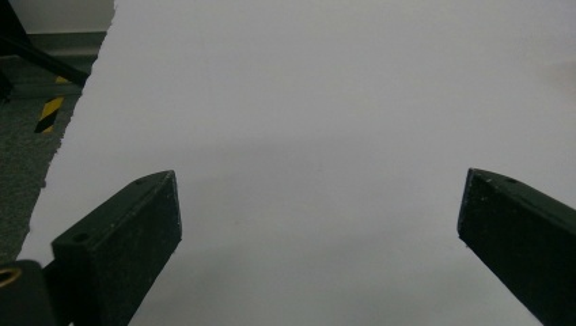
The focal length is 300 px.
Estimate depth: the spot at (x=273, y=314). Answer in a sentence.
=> The spot at (x=273, y=314) appears at a camera distance of 12.8 cm.
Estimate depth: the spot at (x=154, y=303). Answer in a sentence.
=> The spot at (x=154, y=303) appears at a camera distance of 12.6 cm.
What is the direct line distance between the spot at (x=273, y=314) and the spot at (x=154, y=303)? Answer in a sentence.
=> From the spot at (x=273, y=314) to the spot at (x=154, y=303) it is 5.2 cm.
